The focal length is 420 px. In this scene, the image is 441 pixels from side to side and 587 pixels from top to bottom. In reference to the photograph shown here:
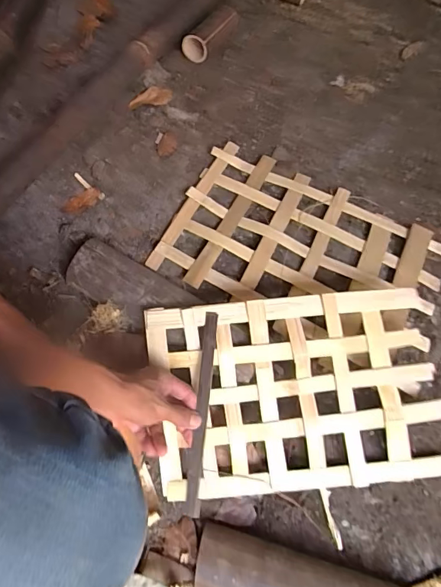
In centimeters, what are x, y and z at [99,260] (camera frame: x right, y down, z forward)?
(-17.8, -5.1, 57.0)

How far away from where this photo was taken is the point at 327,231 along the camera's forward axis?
675mm

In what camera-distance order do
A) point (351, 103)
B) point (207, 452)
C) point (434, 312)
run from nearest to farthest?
point (207, 452) < point (434, 312) < point (351, 103)

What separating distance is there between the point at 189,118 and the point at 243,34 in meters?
0.236

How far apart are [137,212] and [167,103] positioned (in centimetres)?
23.2

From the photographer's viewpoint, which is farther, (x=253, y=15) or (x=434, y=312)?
(x=253, y=15)

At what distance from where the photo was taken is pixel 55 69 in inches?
29.00

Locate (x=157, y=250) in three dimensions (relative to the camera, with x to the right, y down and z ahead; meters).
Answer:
(-0.102, -0.071, 0.623)

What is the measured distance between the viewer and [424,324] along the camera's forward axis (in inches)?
25.56

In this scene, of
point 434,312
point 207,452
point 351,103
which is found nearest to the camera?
point 207,452

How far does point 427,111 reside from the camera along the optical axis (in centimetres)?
80.0

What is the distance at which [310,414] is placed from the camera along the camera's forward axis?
0.564 meters

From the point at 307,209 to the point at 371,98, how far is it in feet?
0.970

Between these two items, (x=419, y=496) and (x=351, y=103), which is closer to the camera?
(x=419, y=496)

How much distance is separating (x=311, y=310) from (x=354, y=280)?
0.366 feet

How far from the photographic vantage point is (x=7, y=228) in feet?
2.015

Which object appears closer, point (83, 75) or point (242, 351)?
point (242, 351)

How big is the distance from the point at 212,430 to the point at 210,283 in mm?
198

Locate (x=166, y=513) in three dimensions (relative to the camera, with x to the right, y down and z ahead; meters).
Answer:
(-0.075, 0.260, 0.548)

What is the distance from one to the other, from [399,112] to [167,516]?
30.03 inches

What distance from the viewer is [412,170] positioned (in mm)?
749

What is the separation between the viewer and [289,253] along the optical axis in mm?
660

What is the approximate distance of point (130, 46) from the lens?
0.676m
